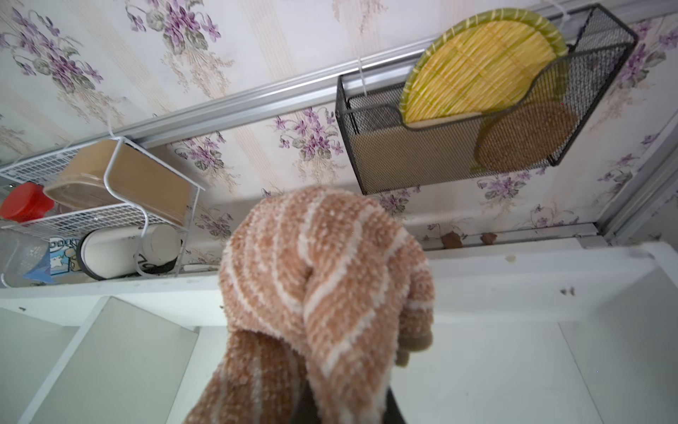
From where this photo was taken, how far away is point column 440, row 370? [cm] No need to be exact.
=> 21 cm
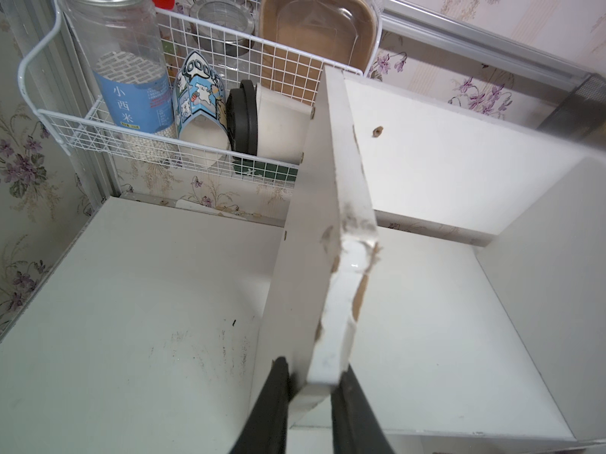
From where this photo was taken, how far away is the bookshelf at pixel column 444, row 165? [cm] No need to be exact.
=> 17 cm
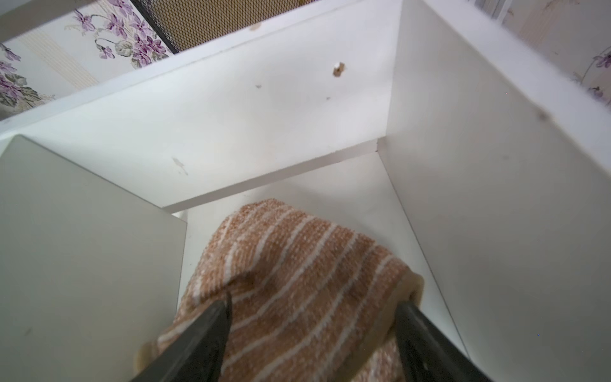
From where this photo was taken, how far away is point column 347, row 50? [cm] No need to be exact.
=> 11 cm
